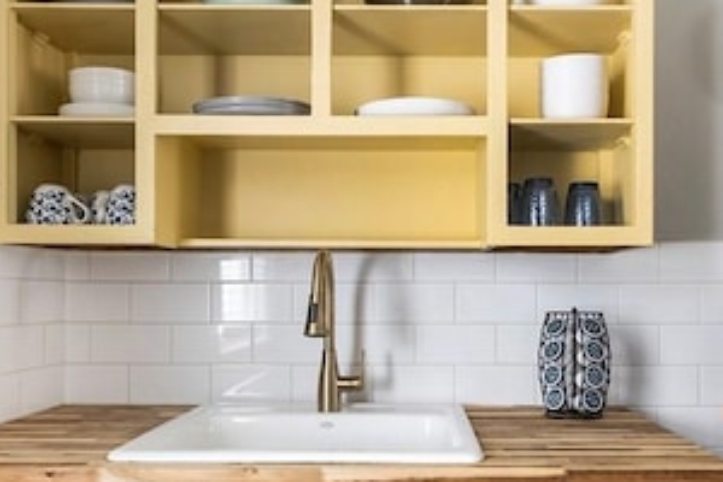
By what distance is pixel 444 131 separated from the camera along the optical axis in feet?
6.12

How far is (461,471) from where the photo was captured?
4.61ft

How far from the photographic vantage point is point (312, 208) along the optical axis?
86.0 inches

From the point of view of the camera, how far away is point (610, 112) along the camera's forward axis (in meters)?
2.05

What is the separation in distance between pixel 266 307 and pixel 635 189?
37.3 inches

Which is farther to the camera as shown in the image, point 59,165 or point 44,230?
point 59,165

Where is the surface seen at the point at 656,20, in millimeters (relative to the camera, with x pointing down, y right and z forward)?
(-554, 750, 2169)

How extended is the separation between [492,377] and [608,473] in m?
0.76

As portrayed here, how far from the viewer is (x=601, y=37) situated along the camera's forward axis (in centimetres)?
199

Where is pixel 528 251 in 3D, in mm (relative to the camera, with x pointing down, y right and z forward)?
(30, 421, 2111)

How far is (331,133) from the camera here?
1875mm

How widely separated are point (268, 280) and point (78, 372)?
1.76ft

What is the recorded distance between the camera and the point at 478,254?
84.1 inches

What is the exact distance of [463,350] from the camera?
2.14 metres

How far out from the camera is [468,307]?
2.14m

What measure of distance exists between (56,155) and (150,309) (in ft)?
1.47

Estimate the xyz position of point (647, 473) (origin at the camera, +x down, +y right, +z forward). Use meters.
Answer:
(0.39, 0.48, 1.38)

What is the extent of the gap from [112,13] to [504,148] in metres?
0.91

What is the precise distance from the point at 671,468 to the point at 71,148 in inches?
64.0
